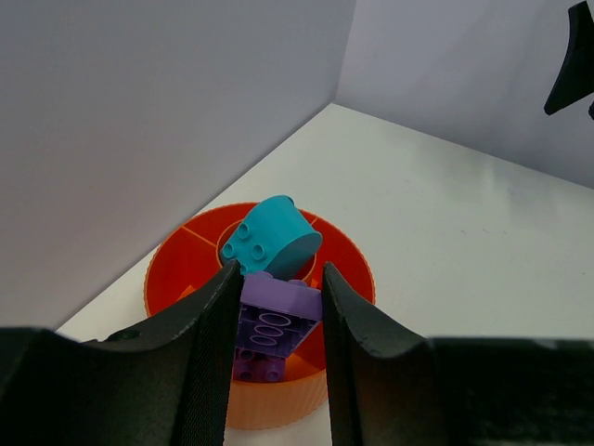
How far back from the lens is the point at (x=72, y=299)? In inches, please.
Approximately 11.5 in.
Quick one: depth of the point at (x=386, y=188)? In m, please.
It's 0.532 m away.
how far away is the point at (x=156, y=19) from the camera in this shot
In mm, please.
I'd say 264 mm.
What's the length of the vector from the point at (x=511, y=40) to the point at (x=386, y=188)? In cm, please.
Around 36.1 cm, point to point.
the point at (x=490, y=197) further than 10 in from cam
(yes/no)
Yes.
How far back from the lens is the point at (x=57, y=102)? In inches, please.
Its depth is about 8.6 in.
